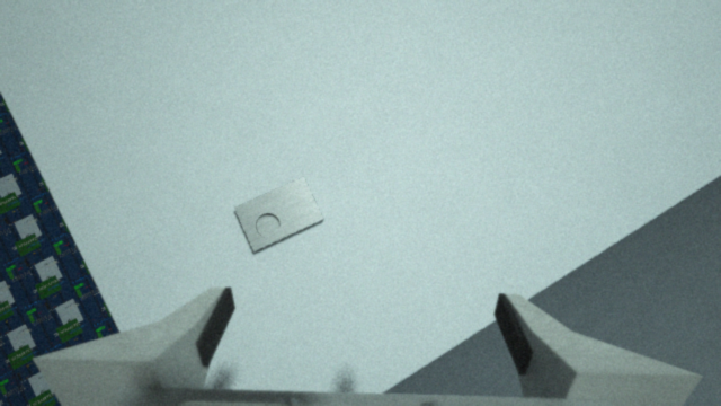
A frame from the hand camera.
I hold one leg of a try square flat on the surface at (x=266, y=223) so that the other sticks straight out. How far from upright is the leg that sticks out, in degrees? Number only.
1
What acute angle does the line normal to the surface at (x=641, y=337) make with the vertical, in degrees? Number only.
90
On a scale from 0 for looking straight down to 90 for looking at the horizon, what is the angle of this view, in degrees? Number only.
8
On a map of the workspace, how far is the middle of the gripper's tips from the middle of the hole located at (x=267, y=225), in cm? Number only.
9
